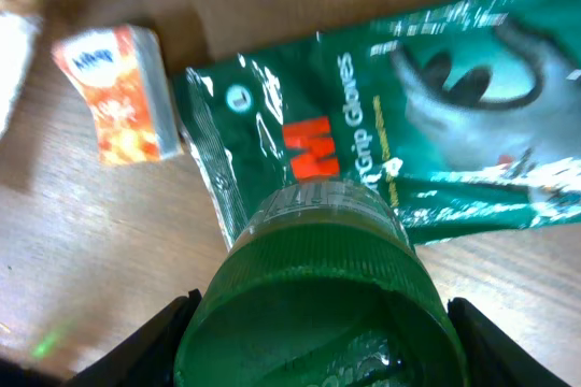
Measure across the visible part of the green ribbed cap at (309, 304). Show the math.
Physical span ≈ 4.9 cm
Edge pixels: (201, 305), (441, 303)
Span in the image = √((441 - 201)² + (305 - 303)²) = 240 px
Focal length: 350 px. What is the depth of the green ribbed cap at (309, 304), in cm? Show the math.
Distance from the camera = focal length × physical span / span in the image = 350 × 4.9 / 240 = 7.1 cm
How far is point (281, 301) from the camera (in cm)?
7.1
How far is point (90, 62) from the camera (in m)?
0.192
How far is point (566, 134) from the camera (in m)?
0.177
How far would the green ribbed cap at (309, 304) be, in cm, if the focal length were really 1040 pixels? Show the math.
Distance from the camera = focal length × physical span / span in the image = 1040 × 4.9 / 240 = 21.2 cm
